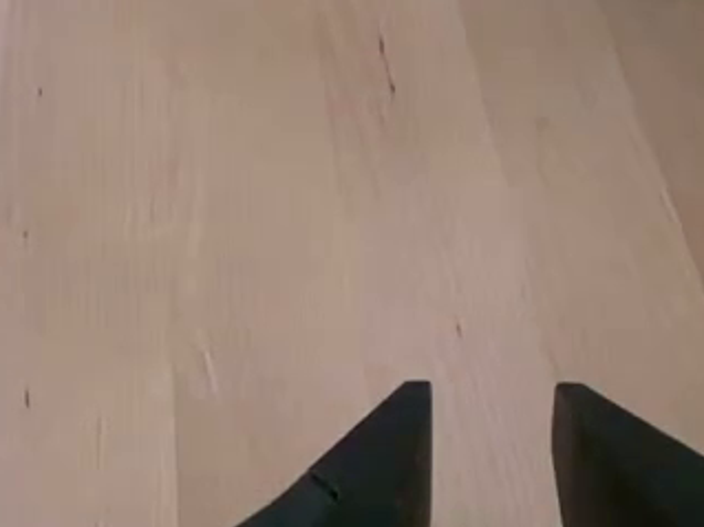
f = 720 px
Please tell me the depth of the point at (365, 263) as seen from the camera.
about 19.4 cm
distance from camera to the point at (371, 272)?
about 19.3 cm
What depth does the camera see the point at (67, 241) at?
about 19.9 cm
